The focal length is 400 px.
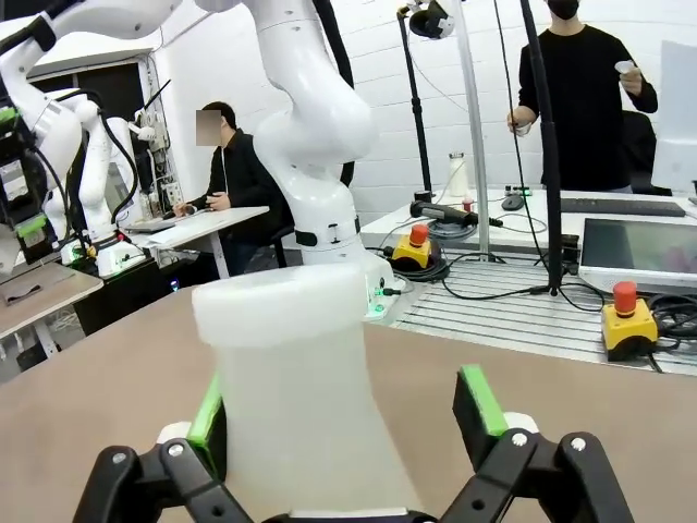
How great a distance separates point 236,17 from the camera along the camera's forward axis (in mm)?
2979

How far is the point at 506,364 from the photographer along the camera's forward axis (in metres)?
0.319

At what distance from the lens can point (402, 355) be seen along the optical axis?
0.364m

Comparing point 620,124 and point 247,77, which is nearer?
point 620,124

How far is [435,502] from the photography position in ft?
0.668

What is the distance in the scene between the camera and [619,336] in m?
0.447

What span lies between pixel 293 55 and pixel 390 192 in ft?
7.771

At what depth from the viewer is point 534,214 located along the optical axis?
1.012 meters

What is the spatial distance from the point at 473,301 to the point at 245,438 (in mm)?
674

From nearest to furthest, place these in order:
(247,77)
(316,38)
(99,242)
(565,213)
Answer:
(316,38) → (565,213) → (99,242) → (247,77)

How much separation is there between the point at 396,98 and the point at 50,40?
2492 millimetres

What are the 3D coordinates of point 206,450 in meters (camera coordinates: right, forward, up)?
(-0.039, 0.098, -0.051)

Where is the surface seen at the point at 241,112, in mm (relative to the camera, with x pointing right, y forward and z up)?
(-964, 3362, 1434)

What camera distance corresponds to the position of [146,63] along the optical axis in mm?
3816

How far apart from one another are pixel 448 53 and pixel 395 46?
38.4cm

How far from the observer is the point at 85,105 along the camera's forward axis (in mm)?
1221

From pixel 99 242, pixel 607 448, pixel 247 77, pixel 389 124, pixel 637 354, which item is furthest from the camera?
pixel 247 77

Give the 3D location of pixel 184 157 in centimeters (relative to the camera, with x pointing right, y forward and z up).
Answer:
(-180.1, 404.5, 123.9)

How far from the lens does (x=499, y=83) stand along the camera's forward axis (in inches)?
82.14

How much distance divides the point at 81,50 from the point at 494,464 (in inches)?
175.64

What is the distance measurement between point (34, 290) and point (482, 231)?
1748 mm

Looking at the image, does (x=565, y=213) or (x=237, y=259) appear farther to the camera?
(x=237, y=259)

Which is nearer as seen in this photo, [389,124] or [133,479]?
[133,479]
